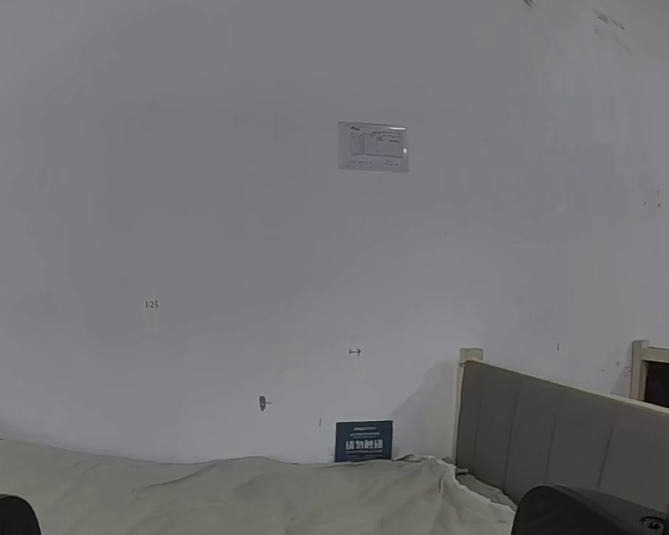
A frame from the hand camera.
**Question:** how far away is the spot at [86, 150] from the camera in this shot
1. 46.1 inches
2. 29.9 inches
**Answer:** 1

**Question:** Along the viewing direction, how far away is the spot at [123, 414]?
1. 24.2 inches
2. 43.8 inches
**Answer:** 2

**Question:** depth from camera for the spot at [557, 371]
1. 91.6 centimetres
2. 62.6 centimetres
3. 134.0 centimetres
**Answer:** 3

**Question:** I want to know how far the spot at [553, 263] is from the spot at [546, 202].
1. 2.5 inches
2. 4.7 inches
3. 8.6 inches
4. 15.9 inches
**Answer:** 3

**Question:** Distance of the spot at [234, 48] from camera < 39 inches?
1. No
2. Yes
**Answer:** 1

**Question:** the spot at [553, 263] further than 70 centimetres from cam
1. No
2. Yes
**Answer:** 2

